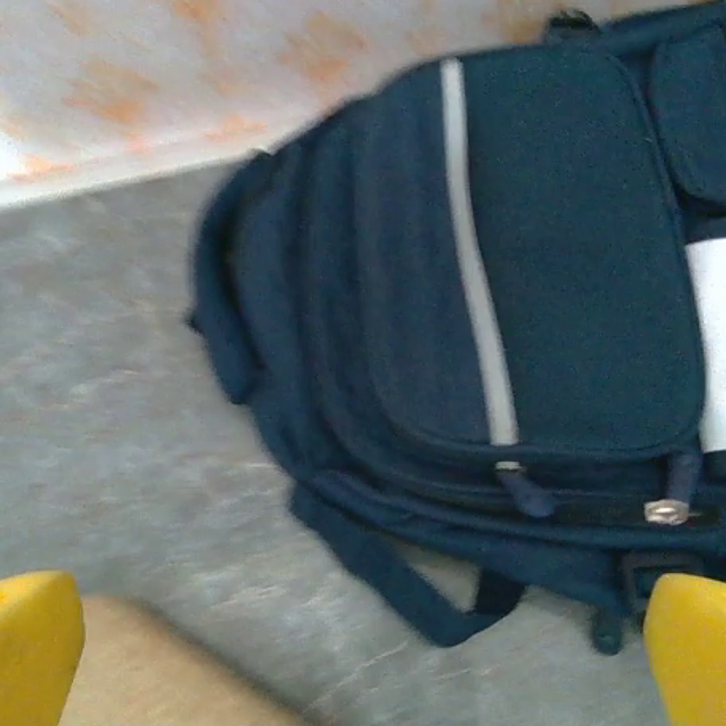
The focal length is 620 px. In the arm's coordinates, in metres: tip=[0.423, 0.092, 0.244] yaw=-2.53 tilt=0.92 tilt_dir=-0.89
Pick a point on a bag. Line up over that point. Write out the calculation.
Bag: at (532, 279)
Going straight down, the gripper lands at: (404, 653)
Error right in the picture ≈ 0.068 m
Error up in the picture ≈ 0.162 m
Picture right, in the arm's axes = (cos(yaw), sin(yaw)) = (cos(-2.53), sin(-2.53)) = (-0.819, -0.574)
Picture up, in the arm's axes = (-sin(yaw), cos(yaw)) = (0.574, -0.819)
Move = error right × picture right + error up × picture up = 0.068 × (-0.819, -0.574) + 0.162 × (0.574, -0.819) = (0.037, -0.172) m
Goal = tip + move = (0.423, 0.092) + (0.037, -0.172) = (0.460, -0.080) m
Distance to move = √(0.037² + (-0.172)²) = 0.176 m
Lined up already (within 0.02 m)? 0.176 ≥ 0.02, so no
